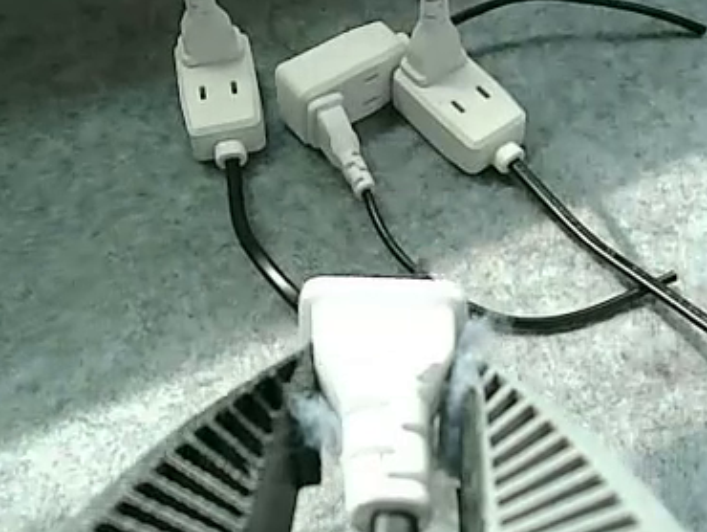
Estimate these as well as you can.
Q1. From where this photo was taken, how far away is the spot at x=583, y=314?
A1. 0.280 m

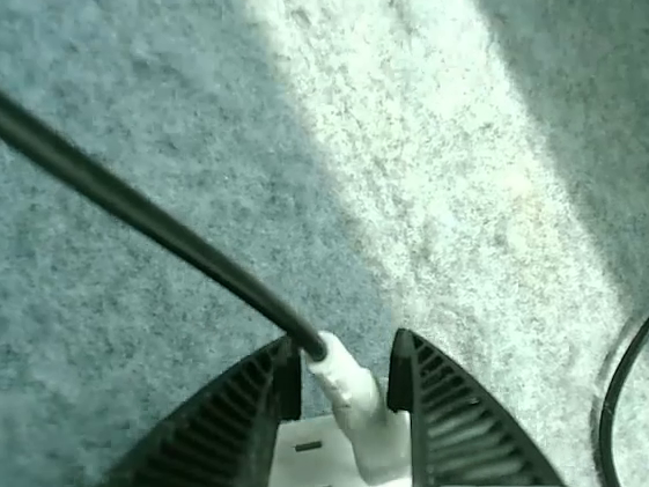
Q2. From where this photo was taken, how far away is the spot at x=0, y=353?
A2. 0.134 m

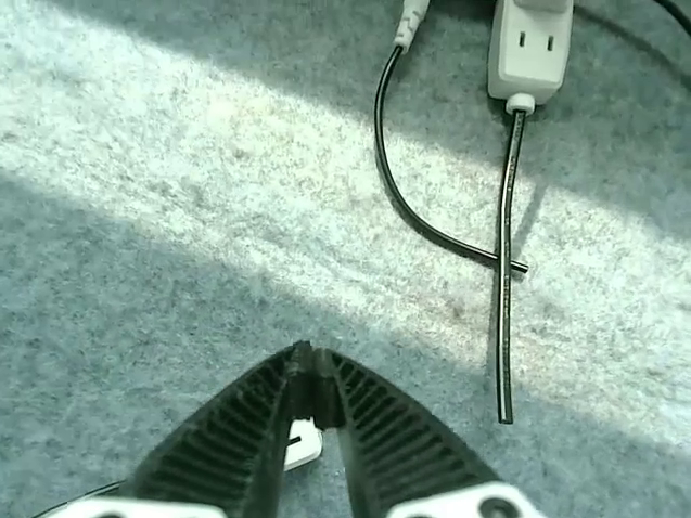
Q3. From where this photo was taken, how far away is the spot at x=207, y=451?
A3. 0.085 m

